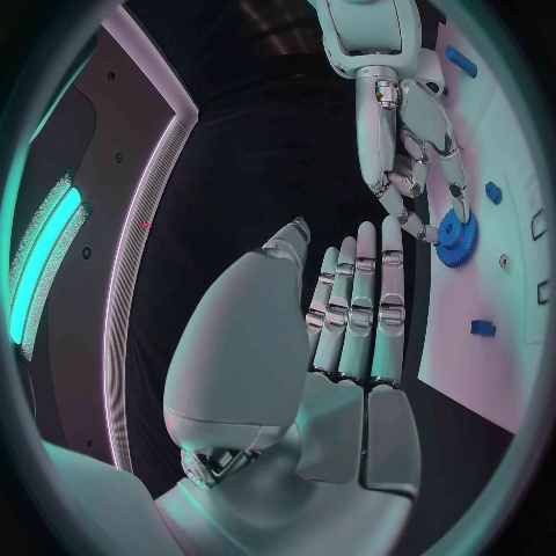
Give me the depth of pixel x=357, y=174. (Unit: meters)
Close to 0.551 meters.
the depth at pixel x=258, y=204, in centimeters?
67.6 centimeters or so.
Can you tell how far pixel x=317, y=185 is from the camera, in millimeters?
600 millimeters.
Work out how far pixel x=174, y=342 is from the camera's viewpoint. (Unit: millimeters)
707 millimeters from the camera.
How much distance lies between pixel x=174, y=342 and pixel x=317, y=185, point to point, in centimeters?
Straight line: 93.9 centimeters.
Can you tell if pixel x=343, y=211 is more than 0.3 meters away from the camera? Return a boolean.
True
